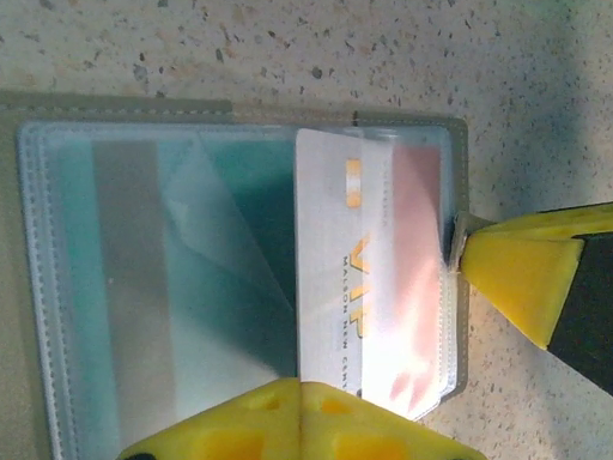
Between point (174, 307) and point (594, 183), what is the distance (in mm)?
242

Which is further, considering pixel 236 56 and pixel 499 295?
pixel 499 295

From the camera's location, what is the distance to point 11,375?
0.088 meters

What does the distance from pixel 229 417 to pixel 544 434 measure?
224 mm

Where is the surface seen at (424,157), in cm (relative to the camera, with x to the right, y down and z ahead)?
(4.0, -2.4, 15.8)

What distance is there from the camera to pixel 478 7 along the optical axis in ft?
0.589

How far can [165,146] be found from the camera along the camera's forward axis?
10.5 centimetres

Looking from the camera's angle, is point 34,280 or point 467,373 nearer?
point 34,280

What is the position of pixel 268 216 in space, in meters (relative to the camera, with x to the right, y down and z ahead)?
(-0.010, -0.004, 0.123)

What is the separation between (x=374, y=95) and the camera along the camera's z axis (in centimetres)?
14.7

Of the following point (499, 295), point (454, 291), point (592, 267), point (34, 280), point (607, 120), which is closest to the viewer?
point (34, 280)

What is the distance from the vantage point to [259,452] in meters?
0.069

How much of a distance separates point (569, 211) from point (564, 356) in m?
0.060

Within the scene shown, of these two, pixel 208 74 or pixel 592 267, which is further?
pixel 592 267

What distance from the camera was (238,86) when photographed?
4.61 inches

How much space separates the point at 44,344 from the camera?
91mm

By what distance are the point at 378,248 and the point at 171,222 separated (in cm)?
6.2

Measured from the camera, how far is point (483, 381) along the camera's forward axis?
19.7 centimetres

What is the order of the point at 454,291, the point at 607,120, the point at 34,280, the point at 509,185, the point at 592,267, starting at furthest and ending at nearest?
the point at 607,120 > the point at 509,185 > the point at 454,291 > the point at 592,267 > the point at 34,280

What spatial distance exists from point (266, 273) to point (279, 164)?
1.15 inches

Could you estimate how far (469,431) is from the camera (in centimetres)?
19.3

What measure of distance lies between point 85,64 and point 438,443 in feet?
0.313

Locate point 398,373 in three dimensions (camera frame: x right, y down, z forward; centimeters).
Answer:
(3.0, 4.7, 15.2)
